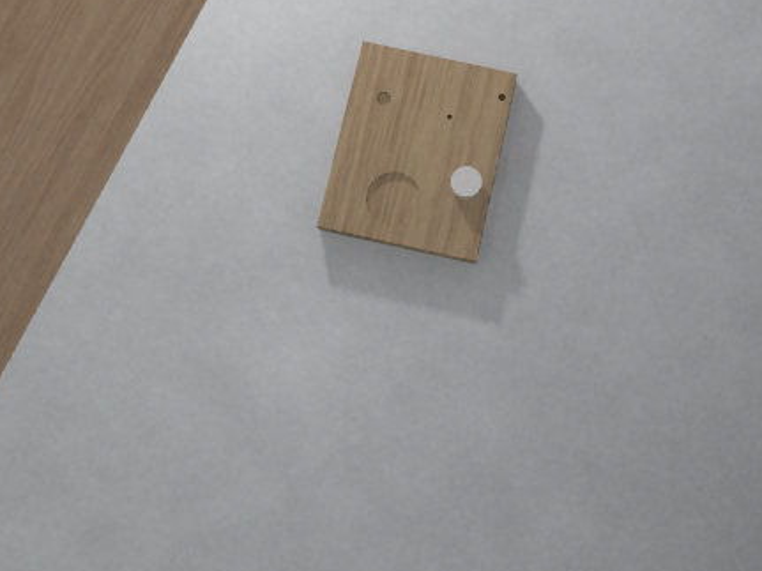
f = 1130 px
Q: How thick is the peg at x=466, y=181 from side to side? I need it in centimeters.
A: 3.1cm
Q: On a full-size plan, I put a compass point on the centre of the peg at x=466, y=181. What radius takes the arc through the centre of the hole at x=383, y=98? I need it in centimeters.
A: 12.2cm
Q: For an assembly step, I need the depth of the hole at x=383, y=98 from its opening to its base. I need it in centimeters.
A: 0.6cm
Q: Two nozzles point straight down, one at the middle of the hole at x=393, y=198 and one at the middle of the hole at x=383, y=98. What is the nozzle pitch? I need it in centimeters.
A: 10.4cm
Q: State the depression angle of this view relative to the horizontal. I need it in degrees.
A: 83°
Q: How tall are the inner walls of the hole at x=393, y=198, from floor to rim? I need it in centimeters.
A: 0.4cm
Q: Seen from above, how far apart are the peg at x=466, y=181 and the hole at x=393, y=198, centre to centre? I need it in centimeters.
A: 7.4cm
